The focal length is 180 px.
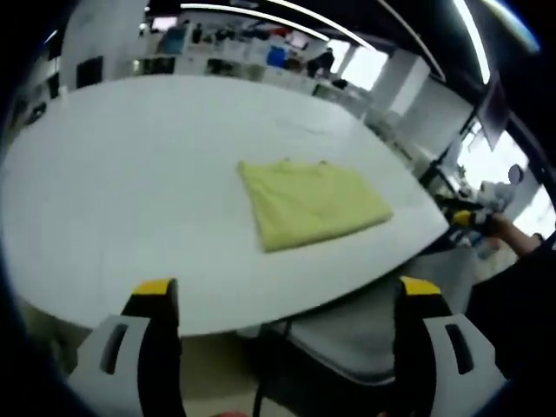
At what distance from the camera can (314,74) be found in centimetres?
228.9

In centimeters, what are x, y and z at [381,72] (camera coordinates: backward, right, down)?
(-327.4, 243.0, -328.6)

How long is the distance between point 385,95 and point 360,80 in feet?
4.826

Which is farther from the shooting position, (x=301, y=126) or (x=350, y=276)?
(x=301, y=126)

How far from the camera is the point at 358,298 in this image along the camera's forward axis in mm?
288

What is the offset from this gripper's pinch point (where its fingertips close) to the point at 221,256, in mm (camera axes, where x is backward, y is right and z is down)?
(-129, -90, 27)

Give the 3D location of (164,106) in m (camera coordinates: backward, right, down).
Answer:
(-0.475, -0.417, -0.338)

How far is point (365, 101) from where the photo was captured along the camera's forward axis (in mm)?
2284

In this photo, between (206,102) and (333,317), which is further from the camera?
(206,102)

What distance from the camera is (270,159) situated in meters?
0.453

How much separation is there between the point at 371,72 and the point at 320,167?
5.574m

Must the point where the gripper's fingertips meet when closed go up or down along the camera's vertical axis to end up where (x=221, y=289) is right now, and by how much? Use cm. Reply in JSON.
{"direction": "down", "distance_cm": 6.6}

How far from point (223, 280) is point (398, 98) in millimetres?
4690

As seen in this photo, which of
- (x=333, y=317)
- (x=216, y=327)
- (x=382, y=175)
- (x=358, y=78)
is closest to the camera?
(x=216, y=327)

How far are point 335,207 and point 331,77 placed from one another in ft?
11.999

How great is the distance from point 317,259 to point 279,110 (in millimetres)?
650

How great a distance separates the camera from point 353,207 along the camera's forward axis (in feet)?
1.437

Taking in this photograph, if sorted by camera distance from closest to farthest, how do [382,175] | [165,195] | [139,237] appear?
[139,237]
[165,195]
[382,175]

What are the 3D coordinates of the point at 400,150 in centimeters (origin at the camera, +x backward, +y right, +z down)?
(-408.0, 306.4, -141.0)

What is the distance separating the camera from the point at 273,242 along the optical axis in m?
0.296

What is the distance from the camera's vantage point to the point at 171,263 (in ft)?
0.704

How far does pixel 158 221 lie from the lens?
0.246 meters

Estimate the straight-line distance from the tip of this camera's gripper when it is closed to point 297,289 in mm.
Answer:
157

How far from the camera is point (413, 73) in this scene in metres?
2.593

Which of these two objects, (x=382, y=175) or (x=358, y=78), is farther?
(x=358, y=78)

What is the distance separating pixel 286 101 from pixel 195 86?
1.558ft

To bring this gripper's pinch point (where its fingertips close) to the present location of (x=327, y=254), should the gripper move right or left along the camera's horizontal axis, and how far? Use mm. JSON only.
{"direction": "right", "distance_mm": 81}
